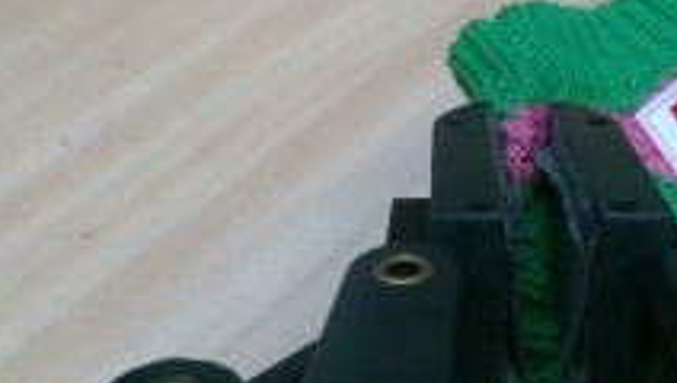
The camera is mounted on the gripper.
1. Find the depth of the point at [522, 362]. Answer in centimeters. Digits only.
9.1
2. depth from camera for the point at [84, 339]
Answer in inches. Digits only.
6.6
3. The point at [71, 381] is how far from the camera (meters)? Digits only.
0.163
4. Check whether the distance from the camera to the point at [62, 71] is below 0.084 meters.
no
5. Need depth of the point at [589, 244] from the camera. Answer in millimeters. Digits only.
77
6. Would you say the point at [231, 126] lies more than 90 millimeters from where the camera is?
yes
